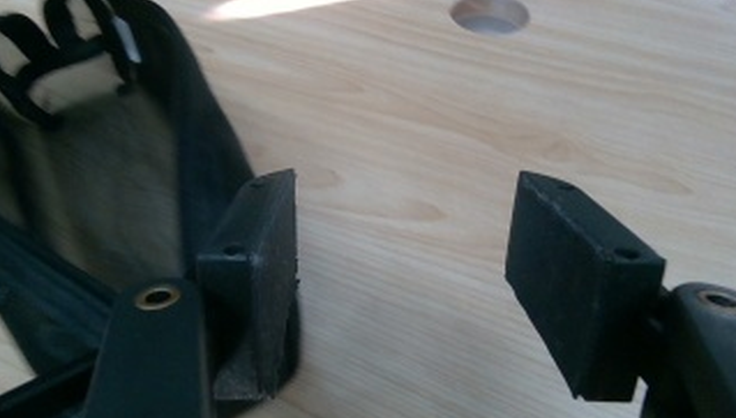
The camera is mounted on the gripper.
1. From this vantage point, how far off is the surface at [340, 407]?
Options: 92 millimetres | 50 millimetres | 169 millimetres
169 millimetres
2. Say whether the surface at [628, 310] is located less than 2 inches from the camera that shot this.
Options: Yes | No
No
